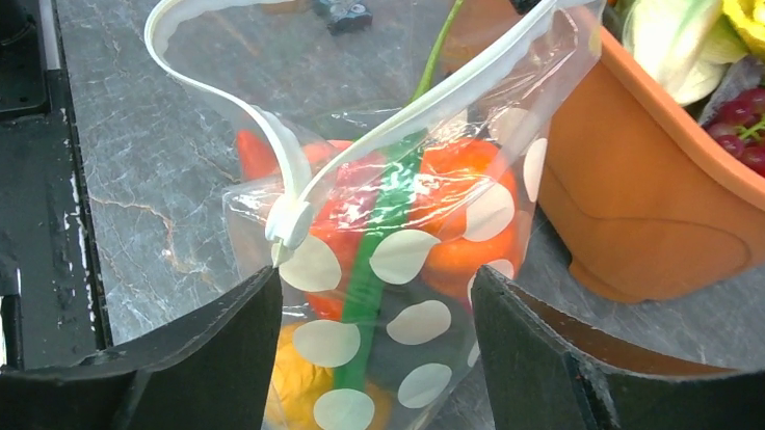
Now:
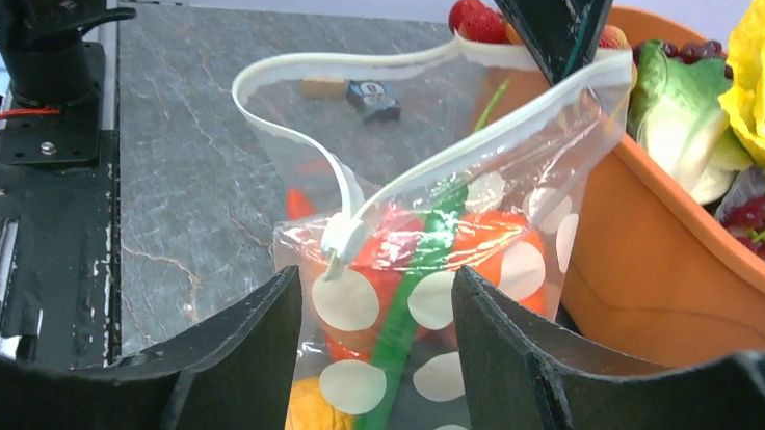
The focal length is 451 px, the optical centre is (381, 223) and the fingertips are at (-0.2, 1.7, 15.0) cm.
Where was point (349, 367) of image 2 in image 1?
[321, 326]
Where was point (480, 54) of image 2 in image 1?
out of view
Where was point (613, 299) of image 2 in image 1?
[594, 210]
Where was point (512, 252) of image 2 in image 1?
[479, 199]
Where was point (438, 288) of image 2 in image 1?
[400, 247]
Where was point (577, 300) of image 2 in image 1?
[559, 211]
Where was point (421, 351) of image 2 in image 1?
[391, 305]
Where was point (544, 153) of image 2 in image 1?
[515, 90]
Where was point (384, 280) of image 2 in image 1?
[342, 243]
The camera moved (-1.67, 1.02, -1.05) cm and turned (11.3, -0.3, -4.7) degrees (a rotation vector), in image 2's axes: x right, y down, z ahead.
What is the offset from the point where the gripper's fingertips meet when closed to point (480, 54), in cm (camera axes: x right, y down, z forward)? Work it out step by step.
In image 1: out of view, so can't triangulate
Depth ~ 24.1 cm
Right of the camera = (x - centre x) * depth / focal length = (480 - 381) * 24.1 / 451 = 5.3 cm
Down from the camera = (y - centre y) * depth / focal length = (54 - 223) * 24.1 / 451 = -9.0 cm
From the fingertips = (right, down, depth) - fingertips = (5.3, -9.0, 24.1) - (-0.2, 1.7, 15.0) = (5.5, -10.7, 9.1) cm
Between the fingers? no
